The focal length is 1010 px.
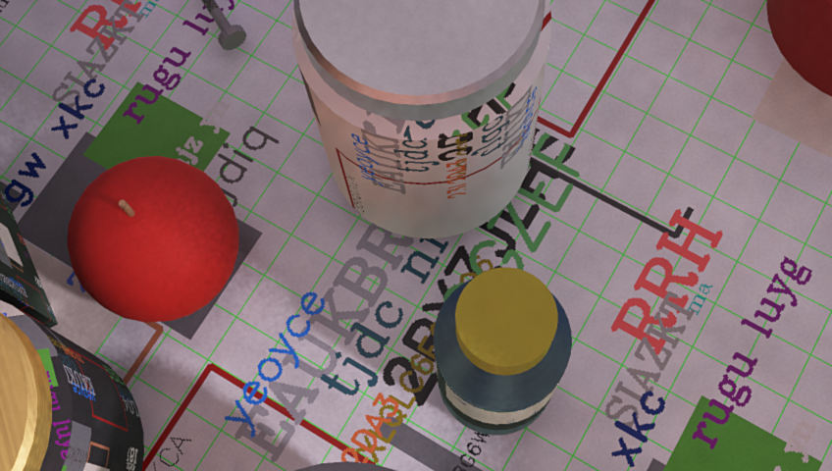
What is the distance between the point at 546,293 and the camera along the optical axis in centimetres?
29.7

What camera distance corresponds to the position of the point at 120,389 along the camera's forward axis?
0.37m

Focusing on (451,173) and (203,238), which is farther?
(203,238)

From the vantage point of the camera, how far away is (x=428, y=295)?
15.64 inches

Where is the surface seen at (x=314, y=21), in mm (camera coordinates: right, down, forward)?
(-30, -64, 300)

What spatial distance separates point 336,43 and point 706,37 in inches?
7.82

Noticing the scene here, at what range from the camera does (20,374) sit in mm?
291

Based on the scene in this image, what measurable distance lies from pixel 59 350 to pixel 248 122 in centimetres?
14.2

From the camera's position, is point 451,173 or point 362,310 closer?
point 451,173

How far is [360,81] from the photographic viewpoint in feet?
0.96

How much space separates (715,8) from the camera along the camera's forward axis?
433mm

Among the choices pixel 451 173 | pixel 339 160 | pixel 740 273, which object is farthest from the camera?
pixel 740 273

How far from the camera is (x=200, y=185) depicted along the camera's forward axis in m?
0.36

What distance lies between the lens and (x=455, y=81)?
0.29 metres

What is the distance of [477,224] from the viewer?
39.6 cm

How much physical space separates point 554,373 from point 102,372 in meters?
0.16

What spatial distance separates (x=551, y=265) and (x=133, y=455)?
0.17m

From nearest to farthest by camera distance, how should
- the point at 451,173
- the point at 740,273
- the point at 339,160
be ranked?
the point at 451,173
the point at 339,160
the point at 740,273

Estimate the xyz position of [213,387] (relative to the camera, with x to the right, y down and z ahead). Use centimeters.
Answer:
(-7.8, 5.8, 38.9)

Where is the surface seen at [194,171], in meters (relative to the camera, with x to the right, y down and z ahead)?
(-0.082, -0.024, 0.372)

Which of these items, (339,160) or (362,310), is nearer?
(339,160)

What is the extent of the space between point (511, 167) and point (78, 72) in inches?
7.83

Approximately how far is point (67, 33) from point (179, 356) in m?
0.16
